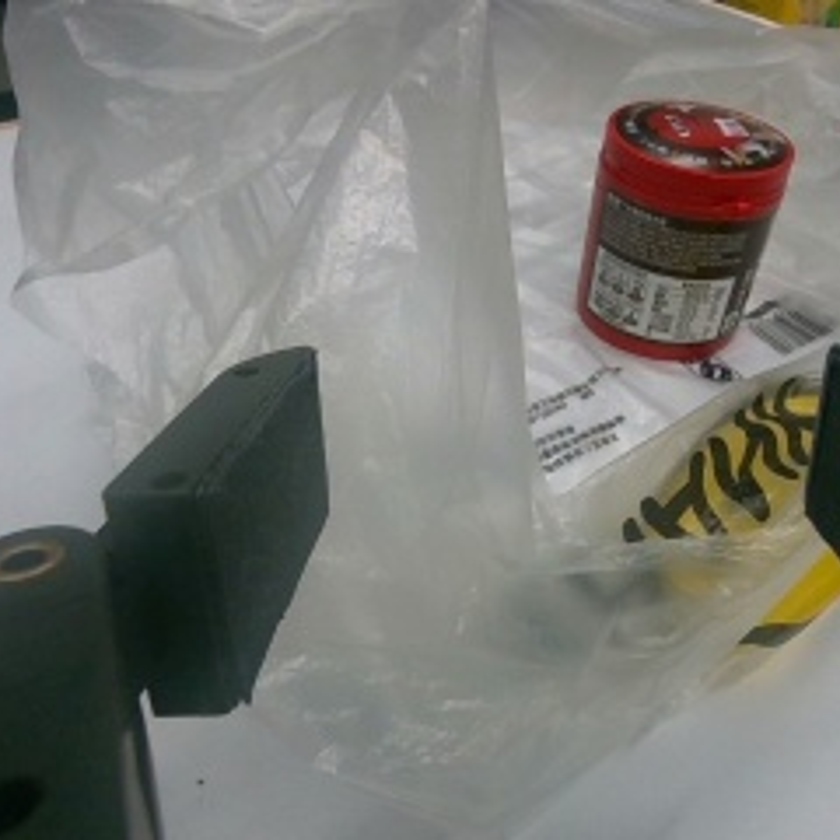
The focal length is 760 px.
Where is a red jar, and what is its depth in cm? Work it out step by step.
Pixel: (684, 225)
Edges: (646, 355), (708, 107)
Size in the image = sqrt((708 - 646)^2 + (355 - 107)^2) = 256 px
Real size ≈ 8.8 cm
Depth = focal length * real size / size in the image = 760 * 8.8 / 256 = 26.1 cm
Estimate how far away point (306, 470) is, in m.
0.101
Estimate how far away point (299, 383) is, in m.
0.098
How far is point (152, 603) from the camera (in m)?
0.074
